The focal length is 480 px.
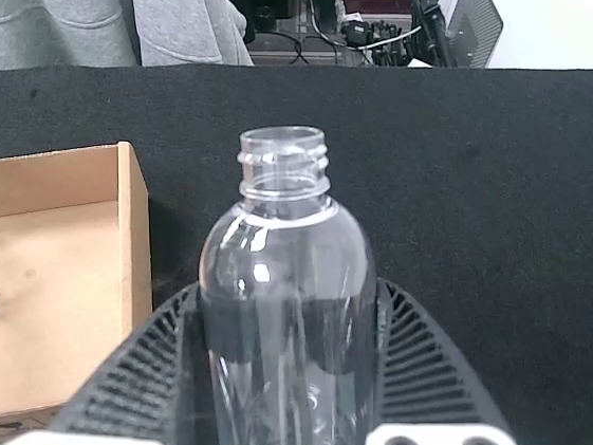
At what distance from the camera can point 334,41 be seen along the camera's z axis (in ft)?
4.52

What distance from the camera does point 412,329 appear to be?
0.11 metres

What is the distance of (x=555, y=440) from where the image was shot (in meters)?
0.25

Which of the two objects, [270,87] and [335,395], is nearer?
[335,395]

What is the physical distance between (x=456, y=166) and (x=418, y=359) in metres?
0.27

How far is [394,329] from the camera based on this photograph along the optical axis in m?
0.11

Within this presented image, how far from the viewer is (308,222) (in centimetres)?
10.4

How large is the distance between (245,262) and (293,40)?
1398mm

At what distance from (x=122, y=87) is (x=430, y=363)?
0.38 meters

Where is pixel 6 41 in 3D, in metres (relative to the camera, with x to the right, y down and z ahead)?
(-0.306, -0.191, 0.507)

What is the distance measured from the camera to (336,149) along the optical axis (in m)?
0.36

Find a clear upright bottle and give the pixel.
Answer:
(281, 182)

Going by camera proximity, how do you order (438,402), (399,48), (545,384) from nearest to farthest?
1. (438,402)
2. (545,384)
3. (399,48)

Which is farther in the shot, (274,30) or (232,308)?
(274,30)

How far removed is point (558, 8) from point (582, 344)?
0.70 m

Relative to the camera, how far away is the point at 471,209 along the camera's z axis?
326mm

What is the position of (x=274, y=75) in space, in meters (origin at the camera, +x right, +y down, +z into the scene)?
(-0.019, -0.124, 0.405)

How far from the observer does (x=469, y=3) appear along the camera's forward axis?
3.502 feet

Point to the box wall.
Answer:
[132, 235]
